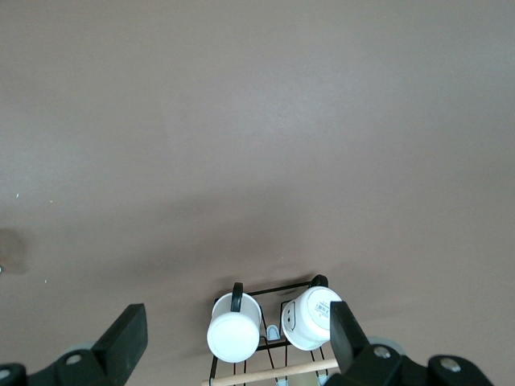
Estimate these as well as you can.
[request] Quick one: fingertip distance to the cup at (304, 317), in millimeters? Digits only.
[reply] 386
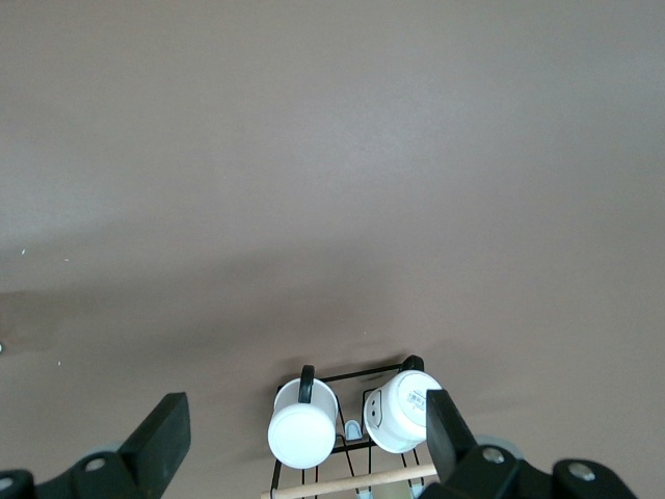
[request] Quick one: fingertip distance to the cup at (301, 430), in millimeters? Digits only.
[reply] 388
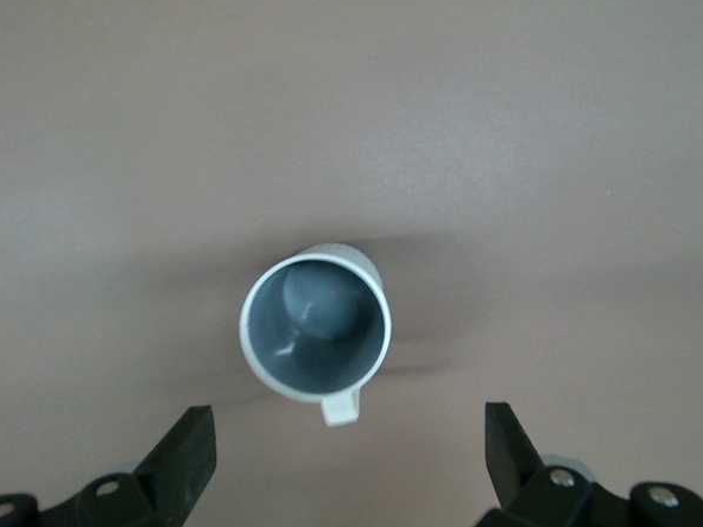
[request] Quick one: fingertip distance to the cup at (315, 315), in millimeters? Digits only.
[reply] 183
